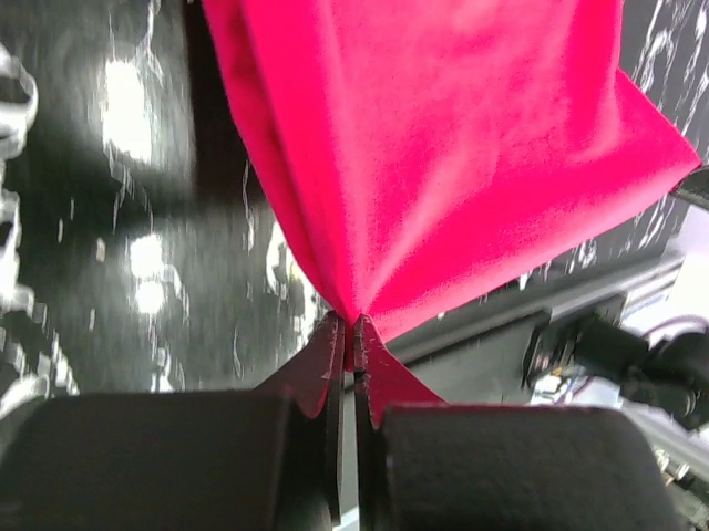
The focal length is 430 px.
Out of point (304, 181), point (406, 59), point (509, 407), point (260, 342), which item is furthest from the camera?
point (260, 342)

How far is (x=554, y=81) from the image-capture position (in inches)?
9.69

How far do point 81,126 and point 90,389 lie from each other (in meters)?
0.109

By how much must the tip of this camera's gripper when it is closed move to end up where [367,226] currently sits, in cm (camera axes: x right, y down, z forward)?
(0.6, -3.6, 2.2)

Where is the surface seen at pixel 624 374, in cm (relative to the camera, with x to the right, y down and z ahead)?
(26.5, 10.4, 42.3)

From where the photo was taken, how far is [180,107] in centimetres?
16.5

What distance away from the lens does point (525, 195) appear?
0.217 m

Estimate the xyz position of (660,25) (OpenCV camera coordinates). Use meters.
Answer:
(0.258, -0.206, 0.362)

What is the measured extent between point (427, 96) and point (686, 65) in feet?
1.223

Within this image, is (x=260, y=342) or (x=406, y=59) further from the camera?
(x=260, y=342)

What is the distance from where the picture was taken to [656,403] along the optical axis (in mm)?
395

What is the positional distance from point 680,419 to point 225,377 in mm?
404

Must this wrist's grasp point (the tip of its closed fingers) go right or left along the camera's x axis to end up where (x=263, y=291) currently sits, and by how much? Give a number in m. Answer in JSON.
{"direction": "left", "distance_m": 0.045}

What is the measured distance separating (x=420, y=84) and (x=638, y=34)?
0.847 ft

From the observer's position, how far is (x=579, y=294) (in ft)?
1.530

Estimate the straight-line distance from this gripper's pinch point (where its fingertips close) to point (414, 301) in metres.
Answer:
0.033

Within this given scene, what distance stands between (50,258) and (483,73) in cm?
21.8

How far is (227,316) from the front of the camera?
0.212 metres

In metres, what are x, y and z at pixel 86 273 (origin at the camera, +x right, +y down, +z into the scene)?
(-0.105, 0.002, 0.167)

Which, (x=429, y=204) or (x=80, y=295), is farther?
(x=429, y=204)

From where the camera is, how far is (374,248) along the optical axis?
0.170m

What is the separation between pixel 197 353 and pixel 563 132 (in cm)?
22.8

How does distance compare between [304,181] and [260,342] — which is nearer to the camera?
[304,181]

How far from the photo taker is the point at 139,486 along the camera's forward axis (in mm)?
30

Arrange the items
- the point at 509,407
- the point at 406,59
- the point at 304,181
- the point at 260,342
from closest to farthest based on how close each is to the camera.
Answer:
the point at 509,407
the point at 304,181
the point at 406,59
the point at 260,342

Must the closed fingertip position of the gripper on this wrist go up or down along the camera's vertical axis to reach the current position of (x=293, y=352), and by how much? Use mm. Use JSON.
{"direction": "down", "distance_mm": 28}

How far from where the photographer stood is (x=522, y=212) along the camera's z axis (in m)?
0.211
